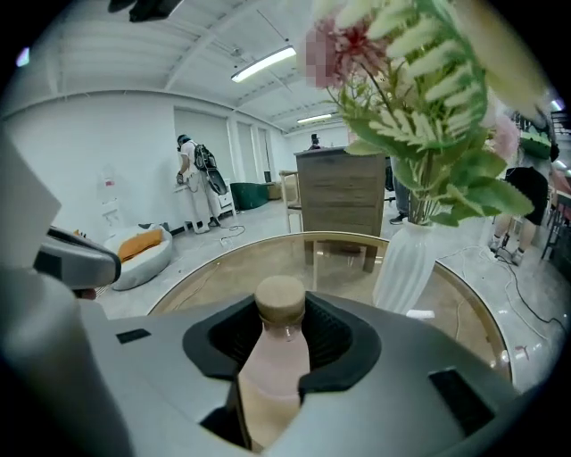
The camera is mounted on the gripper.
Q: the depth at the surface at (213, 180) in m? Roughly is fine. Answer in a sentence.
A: Measured from the camera, the surface at (213, 180) is 1.8 m away.
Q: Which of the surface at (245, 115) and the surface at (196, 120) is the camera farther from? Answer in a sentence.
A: Measured from the camera, the farther of the surface at (245, 115) and the surface at (196, 120) is the surface at (245, 115).
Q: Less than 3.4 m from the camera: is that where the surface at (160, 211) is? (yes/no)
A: Yes.
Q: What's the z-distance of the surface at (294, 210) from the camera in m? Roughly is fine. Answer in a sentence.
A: The camera is separated from the surface at (294, 210) by 0.9 m.
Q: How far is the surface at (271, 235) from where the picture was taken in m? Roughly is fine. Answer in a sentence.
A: The range from the camera to the surface at (271, 235) is 1.5 m.
